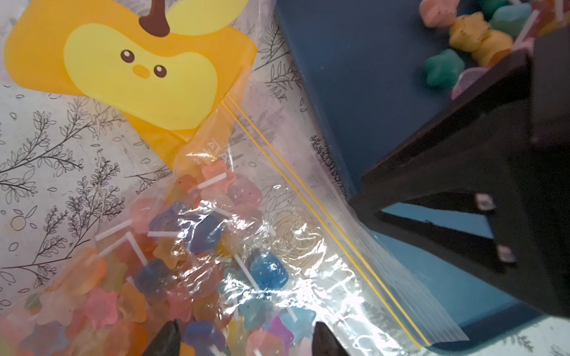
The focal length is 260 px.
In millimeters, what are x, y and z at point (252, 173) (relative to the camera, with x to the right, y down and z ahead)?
(-23, -2, 171)

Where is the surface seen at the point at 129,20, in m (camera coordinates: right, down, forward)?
(-0.090, -0.084, 0.141)

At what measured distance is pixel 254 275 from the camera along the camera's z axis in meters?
0.158

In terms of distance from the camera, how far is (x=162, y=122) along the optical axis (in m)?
0.145

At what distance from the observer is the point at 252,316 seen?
0.494ft

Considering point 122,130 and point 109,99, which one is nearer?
point 109,99

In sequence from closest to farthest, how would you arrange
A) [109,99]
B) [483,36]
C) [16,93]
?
1. [109,99]
2. [16,93]
3. [483,36]

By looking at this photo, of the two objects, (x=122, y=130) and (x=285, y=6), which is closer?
(x=122, y=130)

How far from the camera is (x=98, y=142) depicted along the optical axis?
0.513ft

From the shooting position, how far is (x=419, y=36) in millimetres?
201

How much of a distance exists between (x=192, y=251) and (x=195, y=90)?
0.290ft

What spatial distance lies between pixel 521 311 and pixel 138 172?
0.252m

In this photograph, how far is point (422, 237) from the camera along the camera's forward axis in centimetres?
12.4

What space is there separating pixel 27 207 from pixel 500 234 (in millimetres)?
235

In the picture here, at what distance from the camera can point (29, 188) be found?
14.5cm

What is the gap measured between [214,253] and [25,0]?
20.7 centimetres

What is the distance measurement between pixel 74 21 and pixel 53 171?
0.085m

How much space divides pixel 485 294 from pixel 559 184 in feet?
0.430

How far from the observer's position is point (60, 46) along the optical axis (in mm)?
124

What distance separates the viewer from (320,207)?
0.175m

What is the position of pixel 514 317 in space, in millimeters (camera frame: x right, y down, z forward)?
(138, 80, 181)

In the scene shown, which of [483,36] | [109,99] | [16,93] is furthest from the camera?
[483,36]
